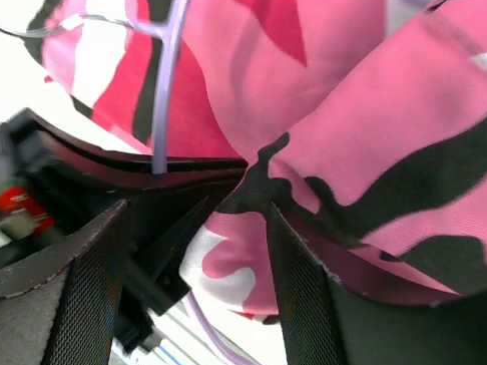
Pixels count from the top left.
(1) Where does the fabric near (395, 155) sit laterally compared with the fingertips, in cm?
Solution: Right: 7.4cm.
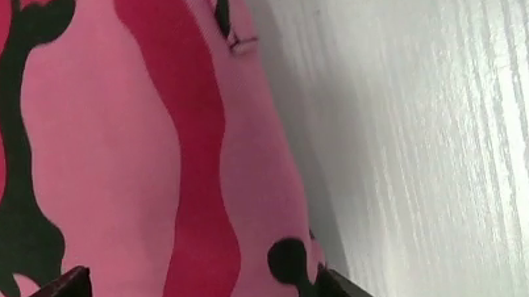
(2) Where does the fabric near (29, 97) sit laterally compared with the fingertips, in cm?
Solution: Left: 6.3cm.
